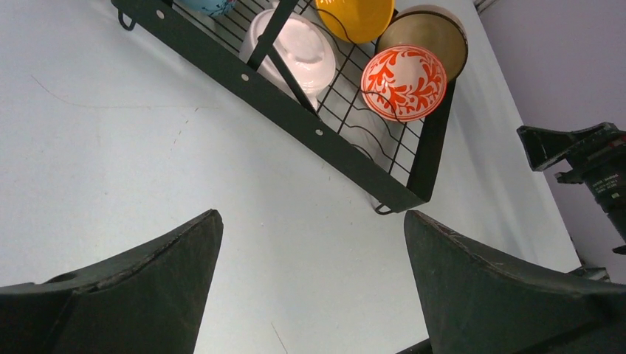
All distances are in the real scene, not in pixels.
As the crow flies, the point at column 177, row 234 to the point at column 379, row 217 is 13.6 inches.
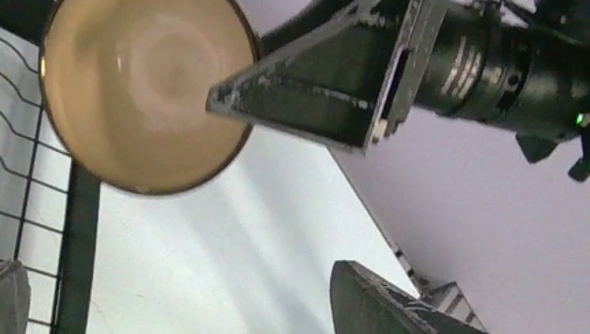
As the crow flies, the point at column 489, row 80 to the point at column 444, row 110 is 1.0 inches.
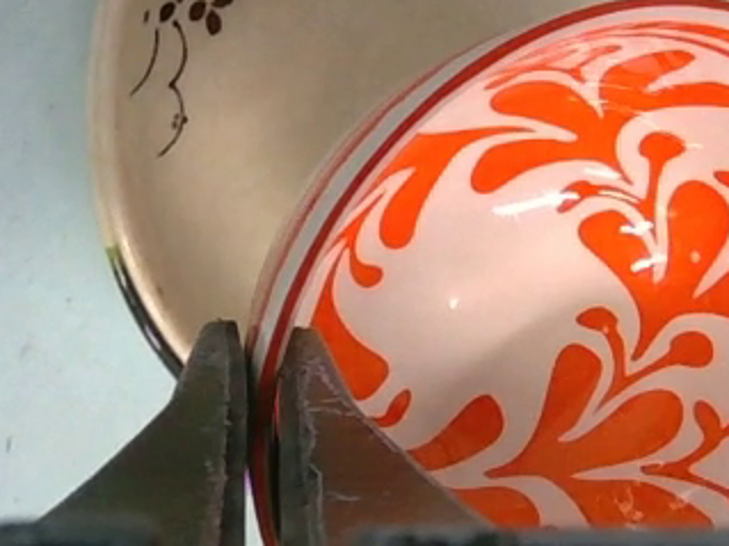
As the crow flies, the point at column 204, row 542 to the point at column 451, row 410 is 3.7 inches.
